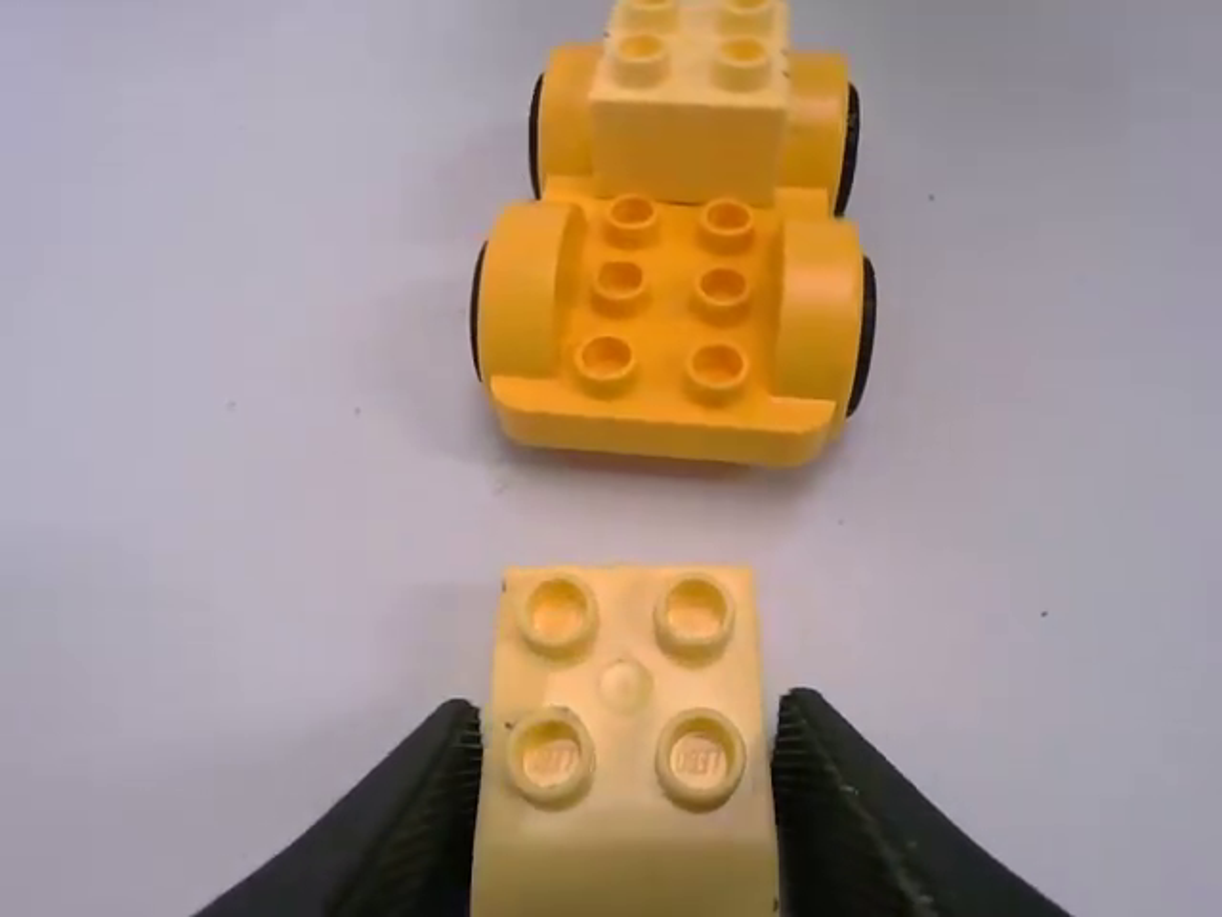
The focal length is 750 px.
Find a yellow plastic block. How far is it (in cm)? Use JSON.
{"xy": [625, 791], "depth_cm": 8.1}
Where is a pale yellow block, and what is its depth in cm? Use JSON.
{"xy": [690, 90], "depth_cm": 11.8}
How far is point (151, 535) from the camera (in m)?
0.122
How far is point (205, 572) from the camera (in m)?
0.119
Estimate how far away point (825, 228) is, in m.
0.111
